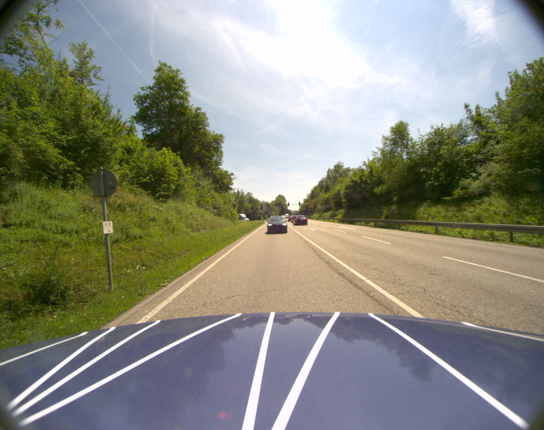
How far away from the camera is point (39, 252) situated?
4.15 metres

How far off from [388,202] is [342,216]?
12348 millimetres

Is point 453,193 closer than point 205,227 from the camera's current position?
No

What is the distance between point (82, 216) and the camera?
5.91m

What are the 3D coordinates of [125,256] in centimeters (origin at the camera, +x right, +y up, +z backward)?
(-435, -114, -562)

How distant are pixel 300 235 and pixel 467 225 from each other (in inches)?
377

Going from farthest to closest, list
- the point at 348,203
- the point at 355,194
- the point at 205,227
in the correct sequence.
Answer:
the point at 348,203, the point at 355,194, the point at 205,227

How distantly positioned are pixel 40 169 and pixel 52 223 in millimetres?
2414

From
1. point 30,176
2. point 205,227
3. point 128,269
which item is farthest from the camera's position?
point 205,227

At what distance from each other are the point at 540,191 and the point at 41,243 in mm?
21357

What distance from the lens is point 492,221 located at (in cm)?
1091

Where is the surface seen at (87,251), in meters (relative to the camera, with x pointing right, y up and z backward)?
(-4.82, -0.90, -4.96)

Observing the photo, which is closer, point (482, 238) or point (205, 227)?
point (482, 238)

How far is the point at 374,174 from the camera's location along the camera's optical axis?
2794 centimetres

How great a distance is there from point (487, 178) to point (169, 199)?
23187 mm

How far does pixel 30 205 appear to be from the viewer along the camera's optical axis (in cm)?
484

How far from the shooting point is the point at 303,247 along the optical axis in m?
9.46

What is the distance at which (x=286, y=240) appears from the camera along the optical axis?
40.8ft

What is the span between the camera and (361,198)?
31.5 meters

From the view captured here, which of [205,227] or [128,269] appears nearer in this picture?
[128,269]

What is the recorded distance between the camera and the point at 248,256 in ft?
25.7

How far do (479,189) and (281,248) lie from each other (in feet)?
49.3

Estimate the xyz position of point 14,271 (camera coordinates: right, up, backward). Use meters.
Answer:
(-4.71, -0.99, -3.48)
